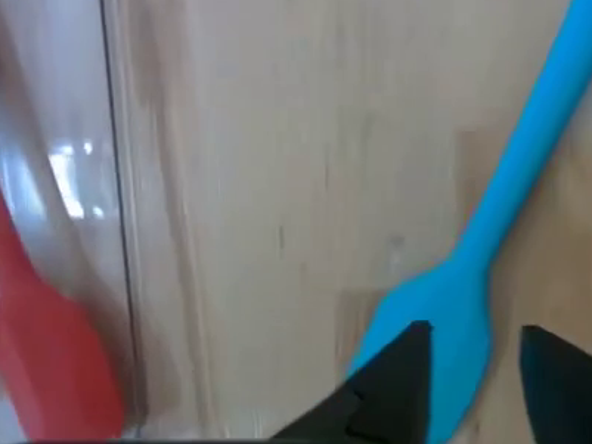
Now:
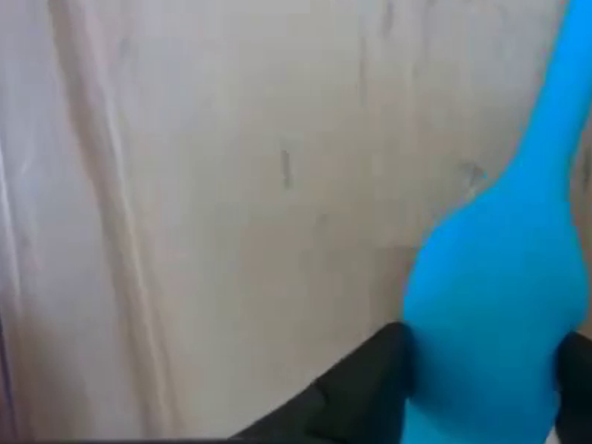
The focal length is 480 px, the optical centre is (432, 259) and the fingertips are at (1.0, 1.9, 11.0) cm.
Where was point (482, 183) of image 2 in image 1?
[408, 253]
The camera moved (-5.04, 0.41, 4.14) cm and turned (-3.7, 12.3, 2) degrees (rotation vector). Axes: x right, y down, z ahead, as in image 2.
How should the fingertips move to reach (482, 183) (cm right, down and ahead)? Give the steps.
In image 1: (408, 253)
Lens distortion: small
Without the rotation = (408, 253) rotated by (3.7, -12.3, -2) degrees = (301, 224)
Disparity in x = 301 - 482 = -181 px
Pixels from centre = 301 - 432 = -131 px
Depth = (focal length · move right - pixels from centre · move ahead) / disparity = (480 · (-5.04) - (-131) · 4.14) / (-181) = (-2419.2 - (-542.34)) / (-181) = -1876.86 / (-181) = 10.4 cm
Right of the camera = (x - centre x) · depth / focal length = (482 - 432) · 10.4 / 480 = 1.1 cm
Down from the camera = (y - centre y) · depth / focal length = (183 - 259) · 10.4 / 480 = -1.6 cm
From the fingertips = (right, down, depth) - fingertips = (1.1, -1.6, 10.4) - (1.0, 1.9, 11.0) = (0.1, -3.5, -0.6) cm
Between the fingers? no
